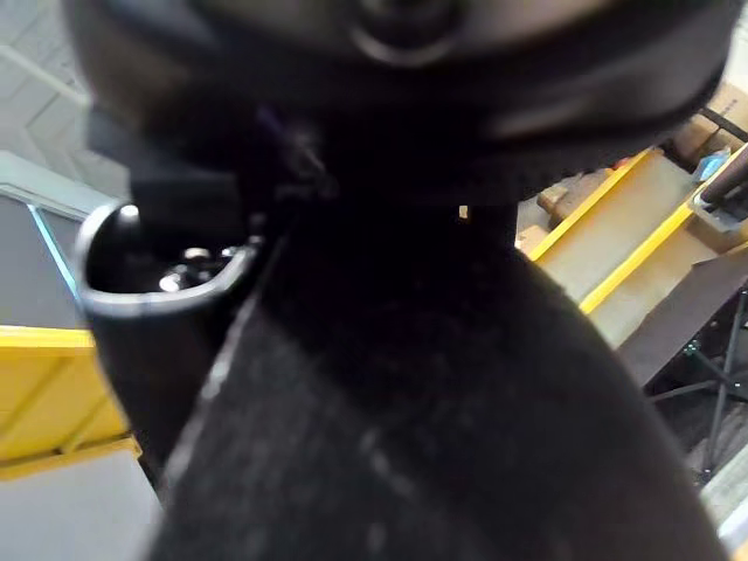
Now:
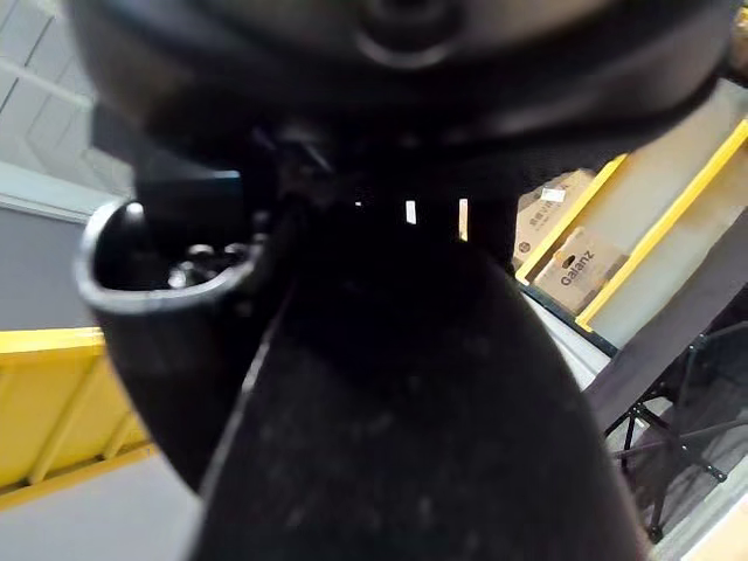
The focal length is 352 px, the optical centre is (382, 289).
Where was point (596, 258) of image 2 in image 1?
hidden
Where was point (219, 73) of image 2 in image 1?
on the gripper
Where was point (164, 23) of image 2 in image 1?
on the gripper
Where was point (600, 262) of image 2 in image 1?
hidden
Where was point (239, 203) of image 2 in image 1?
on the gripper
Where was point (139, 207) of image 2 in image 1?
on the gripper
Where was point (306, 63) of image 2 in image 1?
on the gripper
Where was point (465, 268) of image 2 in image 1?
on the gripper
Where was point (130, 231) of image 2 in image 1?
on the gripper
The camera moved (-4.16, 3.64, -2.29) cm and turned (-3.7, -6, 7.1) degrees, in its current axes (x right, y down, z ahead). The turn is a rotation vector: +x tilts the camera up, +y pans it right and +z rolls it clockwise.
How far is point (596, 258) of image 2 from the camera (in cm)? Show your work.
Match in image 1: hidden, so can't triangulate
Estimated depth ≈ 189.4 cm
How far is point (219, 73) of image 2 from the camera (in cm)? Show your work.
Match in image 1: it moves with the camera, so can't triangulate
Estimated depth ≈ 4.5 cm
